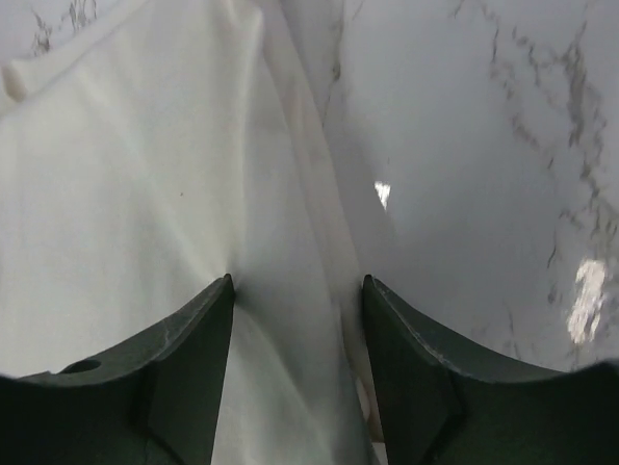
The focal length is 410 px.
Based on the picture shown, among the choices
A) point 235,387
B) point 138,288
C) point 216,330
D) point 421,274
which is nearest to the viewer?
point 216,330

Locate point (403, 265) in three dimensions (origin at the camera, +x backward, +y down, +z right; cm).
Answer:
(-14.7, 1.2, 3.4)

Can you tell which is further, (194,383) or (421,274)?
(421,274)

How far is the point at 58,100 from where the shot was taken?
200 millimetres

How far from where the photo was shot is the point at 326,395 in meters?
0.15

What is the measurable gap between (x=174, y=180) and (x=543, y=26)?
5.67 inches

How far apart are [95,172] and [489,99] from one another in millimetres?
174

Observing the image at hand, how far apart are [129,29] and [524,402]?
204 mm

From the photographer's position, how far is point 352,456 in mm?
149

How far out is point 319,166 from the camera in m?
0.15

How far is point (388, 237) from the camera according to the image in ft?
0.48

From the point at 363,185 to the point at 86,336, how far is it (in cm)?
16.1

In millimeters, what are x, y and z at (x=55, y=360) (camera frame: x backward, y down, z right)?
(-214, 69, -136)

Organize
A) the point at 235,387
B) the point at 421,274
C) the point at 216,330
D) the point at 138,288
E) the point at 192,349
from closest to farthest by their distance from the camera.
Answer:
the point at 192,349 → the point at 216,330 → the point at 421,274 → the point at 235,387 → the point at 138,288

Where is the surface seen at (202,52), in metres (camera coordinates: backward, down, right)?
(-0.163, -0.073, -0.043)

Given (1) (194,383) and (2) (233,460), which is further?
(2) (233,460)

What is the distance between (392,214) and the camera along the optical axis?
0.15 m

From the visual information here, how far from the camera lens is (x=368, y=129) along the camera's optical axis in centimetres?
14.6

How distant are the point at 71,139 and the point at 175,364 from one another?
0.17m

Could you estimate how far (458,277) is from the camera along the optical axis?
0.453 feet

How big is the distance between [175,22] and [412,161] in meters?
0.12

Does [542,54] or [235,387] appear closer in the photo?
[542,54]

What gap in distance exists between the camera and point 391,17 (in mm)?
136
